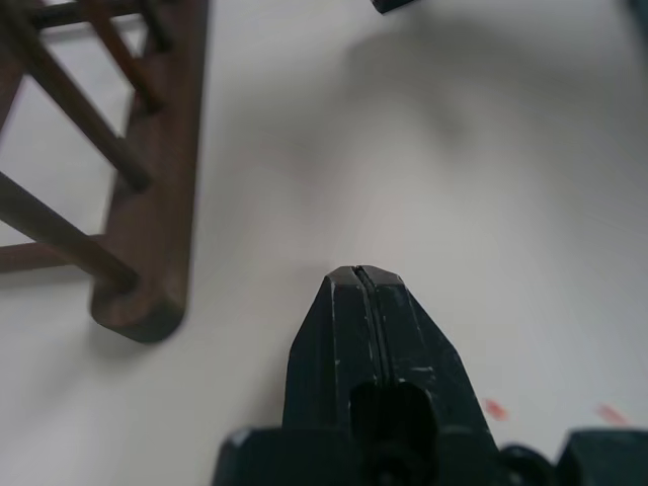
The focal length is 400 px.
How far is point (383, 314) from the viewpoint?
73 millimetres

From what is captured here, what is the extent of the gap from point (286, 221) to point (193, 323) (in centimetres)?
4.3

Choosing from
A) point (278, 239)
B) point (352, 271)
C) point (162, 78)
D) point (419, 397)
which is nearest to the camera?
point (419, 397)

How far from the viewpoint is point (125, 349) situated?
11.6 centimetres

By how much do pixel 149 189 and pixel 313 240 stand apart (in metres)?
0.058

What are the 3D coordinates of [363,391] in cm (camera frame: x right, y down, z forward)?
(0.6, 2.3, 6.1)

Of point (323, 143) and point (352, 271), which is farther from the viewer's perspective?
point (323, 143)

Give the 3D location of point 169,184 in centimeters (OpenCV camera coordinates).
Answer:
(-5.1, -2.0, 13.2)

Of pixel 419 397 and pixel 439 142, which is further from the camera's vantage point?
pixel 439 142

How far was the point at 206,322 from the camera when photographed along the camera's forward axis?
11.7 cm

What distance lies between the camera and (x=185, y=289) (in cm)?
12.1

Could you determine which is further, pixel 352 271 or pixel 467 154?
pixel 467 154

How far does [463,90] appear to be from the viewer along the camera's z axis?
0.150 metres

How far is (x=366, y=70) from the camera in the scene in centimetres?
16.1

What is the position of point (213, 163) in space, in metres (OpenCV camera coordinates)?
(-0.041, -0.030, 0.147)

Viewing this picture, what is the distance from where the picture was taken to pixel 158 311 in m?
0.112

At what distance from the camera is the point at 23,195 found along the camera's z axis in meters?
0.081

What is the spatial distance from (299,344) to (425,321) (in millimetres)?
24

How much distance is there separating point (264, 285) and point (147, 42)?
124 mm

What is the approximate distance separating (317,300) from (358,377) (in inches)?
0.97

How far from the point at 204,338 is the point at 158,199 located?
48 mm

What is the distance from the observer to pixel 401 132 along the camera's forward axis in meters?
0.144

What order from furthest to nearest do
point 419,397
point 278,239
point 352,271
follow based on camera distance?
point 278,239
point 352,271
point 419,397
